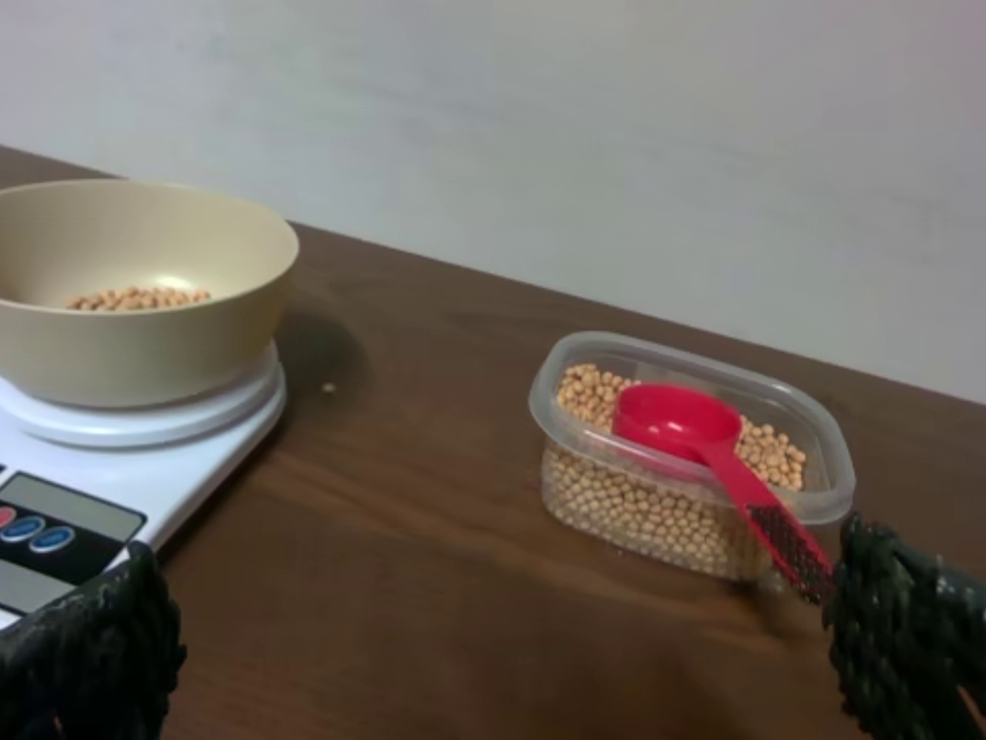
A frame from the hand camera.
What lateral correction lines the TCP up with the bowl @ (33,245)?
Around 24.9 centimetres to the left.

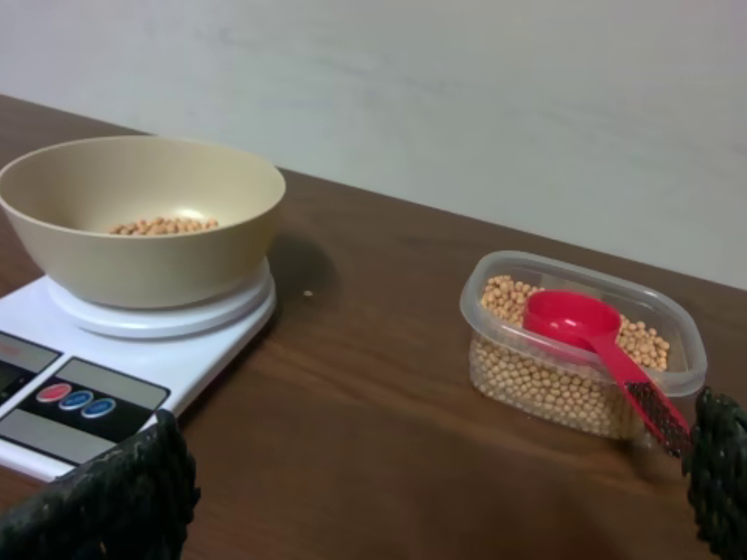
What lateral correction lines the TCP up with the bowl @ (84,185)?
Around 25.0 centimetres to the left.

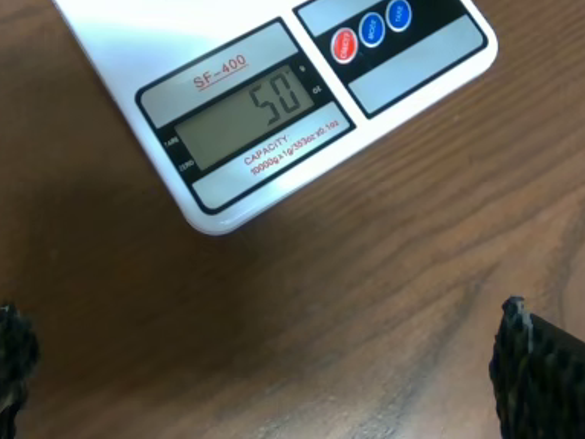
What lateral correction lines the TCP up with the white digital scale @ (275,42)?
Around 0.4 centimetres to the right.

